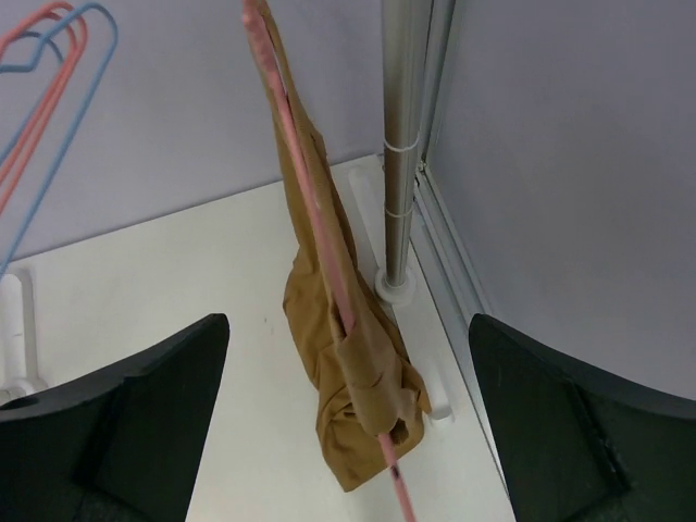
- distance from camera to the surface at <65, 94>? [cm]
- approximately 40.7 cm
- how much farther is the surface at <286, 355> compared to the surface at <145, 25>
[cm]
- approximately 19.6 cm
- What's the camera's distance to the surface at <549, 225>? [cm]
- approximately 39.5 cm
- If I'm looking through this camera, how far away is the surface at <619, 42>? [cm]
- approximately 25.4 cm
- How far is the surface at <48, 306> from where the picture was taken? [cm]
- approximately 60.7 cm
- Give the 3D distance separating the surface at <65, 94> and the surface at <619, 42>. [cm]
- approximately 46.6 cm
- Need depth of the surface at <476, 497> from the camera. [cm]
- approximately 49.9 cm
